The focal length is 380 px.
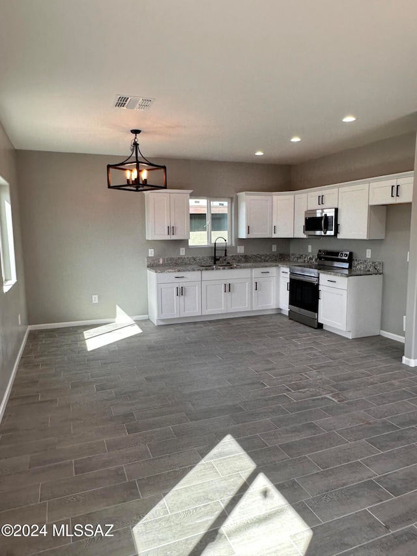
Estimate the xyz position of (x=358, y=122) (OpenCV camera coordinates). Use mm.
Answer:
(1685, -1740, 4258)

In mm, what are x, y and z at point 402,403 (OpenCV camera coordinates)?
(1683, 1088, 3285)

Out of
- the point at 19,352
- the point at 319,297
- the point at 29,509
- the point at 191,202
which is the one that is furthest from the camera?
the point at 191,202

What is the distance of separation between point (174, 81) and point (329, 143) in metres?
3.05

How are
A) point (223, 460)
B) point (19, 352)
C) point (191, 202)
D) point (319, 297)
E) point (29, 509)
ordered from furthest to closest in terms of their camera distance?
1. point (191, 202)
2. point (319, 297)
3. point (19, 352)
4. point (223, 460)
5. point (29, 509)

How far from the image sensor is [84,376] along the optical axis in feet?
13.0

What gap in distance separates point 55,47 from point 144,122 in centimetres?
175

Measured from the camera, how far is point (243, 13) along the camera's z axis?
2.09 m

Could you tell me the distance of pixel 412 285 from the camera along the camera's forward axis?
4.08 meters

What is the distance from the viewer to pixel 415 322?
408cm

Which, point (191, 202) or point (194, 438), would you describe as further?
point (191, 202)

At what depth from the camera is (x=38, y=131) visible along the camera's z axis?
4473 mm

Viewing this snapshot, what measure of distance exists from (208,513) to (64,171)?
5.17 metres

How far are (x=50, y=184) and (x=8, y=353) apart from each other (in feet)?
9.67

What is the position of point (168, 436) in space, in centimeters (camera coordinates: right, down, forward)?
(-30, 117, 281)

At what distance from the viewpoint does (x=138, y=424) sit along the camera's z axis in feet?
9.80

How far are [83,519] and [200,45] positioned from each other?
2.87 metres

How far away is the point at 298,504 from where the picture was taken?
2094mm

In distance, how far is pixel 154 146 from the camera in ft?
17.6

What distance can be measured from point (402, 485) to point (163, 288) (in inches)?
165

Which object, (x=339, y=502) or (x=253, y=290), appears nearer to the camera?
(x=339, y=502)

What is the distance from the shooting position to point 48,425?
2973 millimetres
